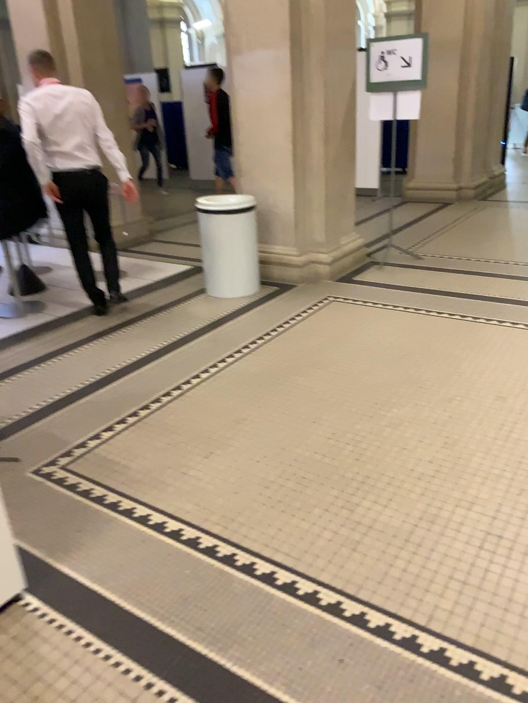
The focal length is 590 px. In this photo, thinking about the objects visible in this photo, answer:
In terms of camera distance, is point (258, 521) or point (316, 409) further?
point (316, 409)

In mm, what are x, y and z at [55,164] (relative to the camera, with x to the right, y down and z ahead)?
(-1371, -1207, 3836)

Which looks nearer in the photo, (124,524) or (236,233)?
(124,524)

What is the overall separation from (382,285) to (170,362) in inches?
78.0

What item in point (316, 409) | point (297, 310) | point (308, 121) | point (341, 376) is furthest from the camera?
point (308, 121)

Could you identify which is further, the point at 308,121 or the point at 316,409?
the point at 308,121

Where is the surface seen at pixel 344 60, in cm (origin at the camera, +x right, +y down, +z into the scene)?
(61, -223, 453)

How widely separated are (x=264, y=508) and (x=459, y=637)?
81cm

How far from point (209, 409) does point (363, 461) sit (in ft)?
2.77

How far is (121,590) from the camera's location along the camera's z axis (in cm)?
186

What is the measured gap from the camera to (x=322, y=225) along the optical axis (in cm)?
493

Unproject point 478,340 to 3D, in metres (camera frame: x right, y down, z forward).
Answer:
(1.30, -0.05, 3.57)

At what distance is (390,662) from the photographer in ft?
5.19

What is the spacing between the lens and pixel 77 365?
3.50m

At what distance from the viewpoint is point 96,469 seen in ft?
8.13

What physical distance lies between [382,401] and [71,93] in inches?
112

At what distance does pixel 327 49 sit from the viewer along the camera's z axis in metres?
4.39

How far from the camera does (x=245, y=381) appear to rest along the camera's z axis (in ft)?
10.4

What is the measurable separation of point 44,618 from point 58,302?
10.5ft

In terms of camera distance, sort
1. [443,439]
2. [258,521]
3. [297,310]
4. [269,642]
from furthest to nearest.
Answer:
[297,310]
[443,439]
[258,521]
[269,642]

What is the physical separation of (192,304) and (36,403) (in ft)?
5.34

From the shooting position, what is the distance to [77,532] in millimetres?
2121

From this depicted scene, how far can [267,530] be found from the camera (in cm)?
209
